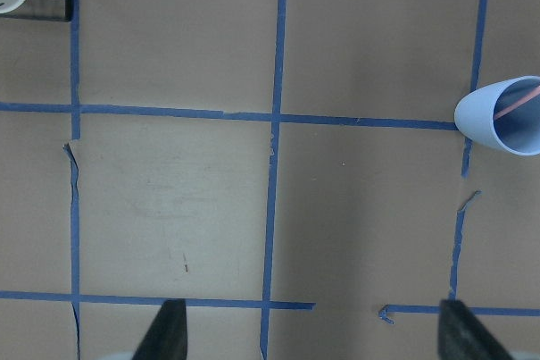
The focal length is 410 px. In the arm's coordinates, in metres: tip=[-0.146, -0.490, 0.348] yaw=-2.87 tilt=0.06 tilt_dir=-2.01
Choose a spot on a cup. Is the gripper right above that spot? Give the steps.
Cup: pixel (526, 132)
Where the gripper would land: (278, 188)
Error right in the picture ≈ 0.274 m
Error up in the picture ≈ 0.065 m
Picture right, in the arm's axes = (cos(yaw), sin(yaw)) = (cos(-2.87), sin(-2.87)) = (-0.963, -0.268)
Picture up, in the arm's axes = (-sin(yaw), cos(yaw)) = (0.268, -0.963)
Move = error right · picture right + error up · picture up = 0.274 · (-0.963, -0.268) + 0.065 · (0.268, -0.963) = (-0.246, -0.136) m
Goal = tip + move = (-0.146, -0.490) + (-0.246, -0.136) = (-0.392, -0.626) m
Length of the move = √((-0.246)² + (-0.136)²) = 0.281 m
Lined up (within 0.02 m)? 0.281 ≥ 0.02, so no
